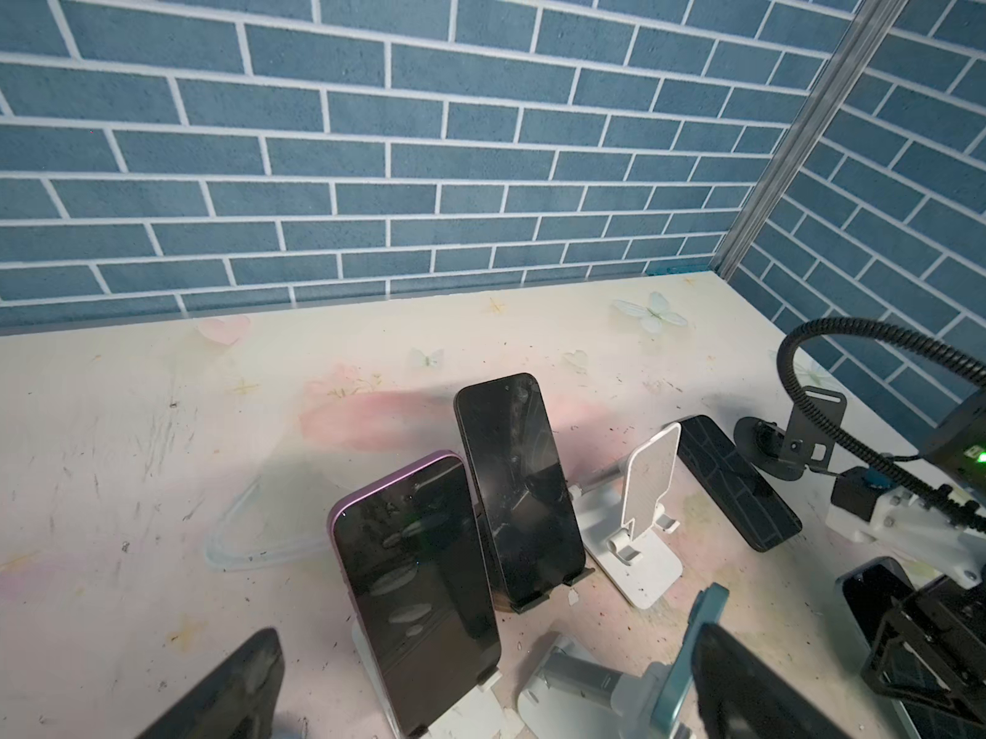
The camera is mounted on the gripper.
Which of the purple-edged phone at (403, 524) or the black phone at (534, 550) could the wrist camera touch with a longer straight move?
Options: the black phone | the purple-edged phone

the black phone

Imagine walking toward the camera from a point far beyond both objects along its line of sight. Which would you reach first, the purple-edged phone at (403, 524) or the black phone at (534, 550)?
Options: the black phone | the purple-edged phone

the black phone

